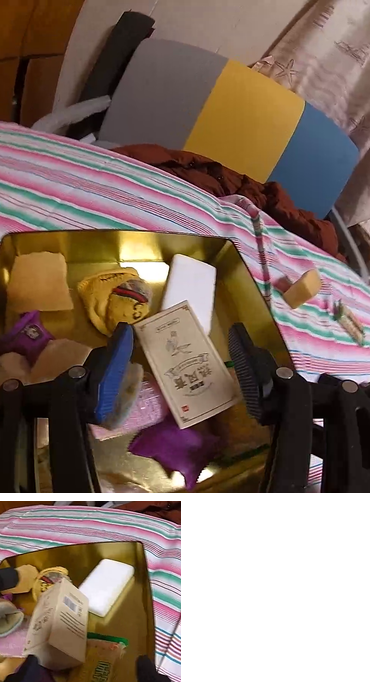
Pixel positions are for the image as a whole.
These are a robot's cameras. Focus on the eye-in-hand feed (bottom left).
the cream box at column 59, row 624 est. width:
0.07 meters.
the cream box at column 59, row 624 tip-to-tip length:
0.11 meters.
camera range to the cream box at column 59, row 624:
0.18 meters.
